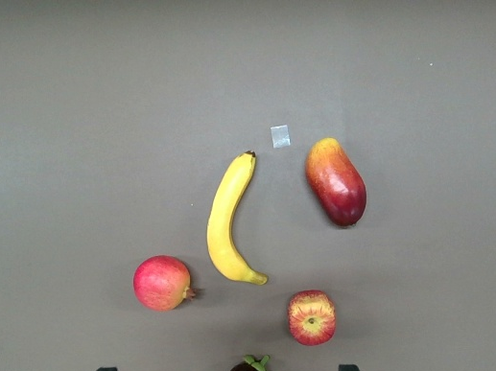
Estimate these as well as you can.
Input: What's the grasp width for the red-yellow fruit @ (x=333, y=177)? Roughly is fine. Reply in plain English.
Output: Around 6 centimeters across.
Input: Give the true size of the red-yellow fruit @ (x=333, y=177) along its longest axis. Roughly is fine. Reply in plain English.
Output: Looks like 11 centimeters.
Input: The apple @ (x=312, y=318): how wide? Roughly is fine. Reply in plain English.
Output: About 6 centimeters across.
